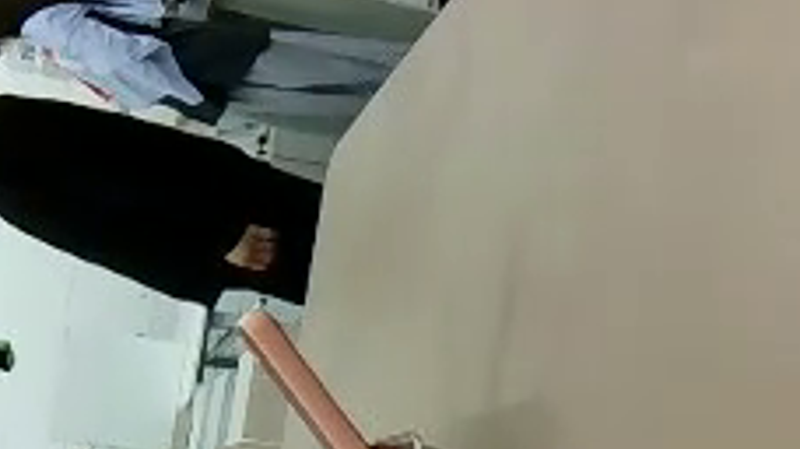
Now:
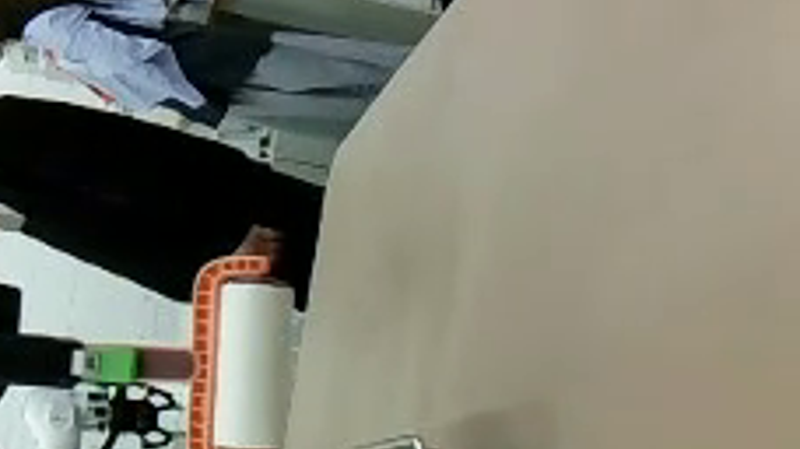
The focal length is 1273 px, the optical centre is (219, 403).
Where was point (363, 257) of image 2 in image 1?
[361, 254]
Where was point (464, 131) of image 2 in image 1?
[463, 129]
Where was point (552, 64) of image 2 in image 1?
[550, 62]
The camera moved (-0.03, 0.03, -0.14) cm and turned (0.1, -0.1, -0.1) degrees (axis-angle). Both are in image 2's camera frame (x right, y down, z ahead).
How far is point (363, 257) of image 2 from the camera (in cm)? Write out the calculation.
Same point in image 1: (361, 254)
Lens distortion: small
Without the rotation = (361, 254) rotated by (-0.1, 0.1, 0.1) degrees = (363, 256)
Parallax in y = 256 − 257 = -1 px, too small to triangulate
Depth by eye ≈ 104.7 cm
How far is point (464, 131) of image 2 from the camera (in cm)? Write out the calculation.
Same point in image 1: (463, 129)
Lens distortion: too large to triangulate
Depth by eye ≈ 79.9 cm
